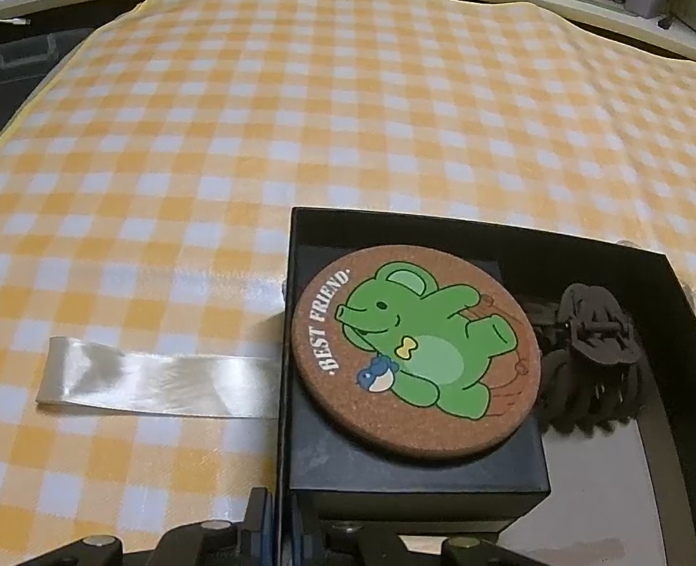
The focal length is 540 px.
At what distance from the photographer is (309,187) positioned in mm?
329

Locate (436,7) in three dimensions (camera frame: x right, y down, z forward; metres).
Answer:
(0.105, -0.311, 0.538)

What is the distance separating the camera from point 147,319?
0.835 feet

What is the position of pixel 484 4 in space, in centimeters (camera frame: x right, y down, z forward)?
(16.8, -33.6, 56.3)

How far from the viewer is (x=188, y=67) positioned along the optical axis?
0.414 metres

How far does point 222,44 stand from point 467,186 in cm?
26.0

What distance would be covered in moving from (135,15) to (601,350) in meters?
0.552

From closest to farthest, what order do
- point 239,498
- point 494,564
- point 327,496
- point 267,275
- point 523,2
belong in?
point 494,564 → point 327,496 → point 239,498 → point 267,275 → point 523,2

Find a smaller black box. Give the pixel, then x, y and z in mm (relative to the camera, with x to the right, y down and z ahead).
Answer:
(415, 478), at (23, 64, 168)

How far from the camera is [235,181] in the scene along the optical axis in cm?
32.5

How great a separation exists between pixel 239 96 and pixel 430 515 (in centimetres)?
32.9

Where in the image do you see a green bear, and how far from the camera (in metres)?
[415, 349], 0.195 metres

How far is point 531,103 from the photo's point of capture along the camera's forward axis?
436 mm

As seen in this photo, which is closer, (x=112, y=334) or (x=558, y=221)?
(x=112, y=334)

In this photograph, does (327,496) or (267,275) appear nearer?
(327,496)

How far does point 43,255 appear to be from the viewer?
270mm

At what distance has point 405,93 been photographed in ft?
1.357

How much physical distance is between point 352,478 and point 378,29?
1.484 feet

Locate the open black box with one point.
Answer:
[487, 227]

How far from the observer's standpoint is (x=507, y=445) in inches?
7.12

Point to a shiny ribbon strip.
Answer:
[157,385]
